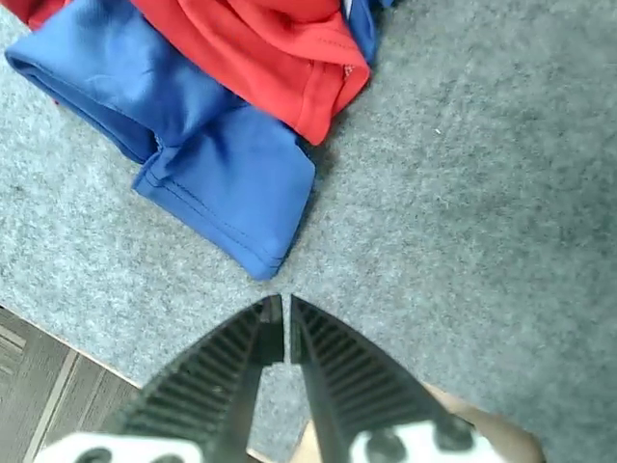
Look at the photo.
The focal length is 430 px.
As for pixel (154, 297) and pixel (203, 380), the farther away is pixel (154, 297).
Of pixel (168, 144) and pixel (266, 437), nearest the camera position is pixel (168, 144).
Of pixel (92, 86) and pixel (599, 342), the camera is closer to pixel (92, 86).
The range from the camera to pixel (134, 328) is eleven inches.
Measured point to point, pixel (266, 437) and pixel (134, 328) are four inches apart.
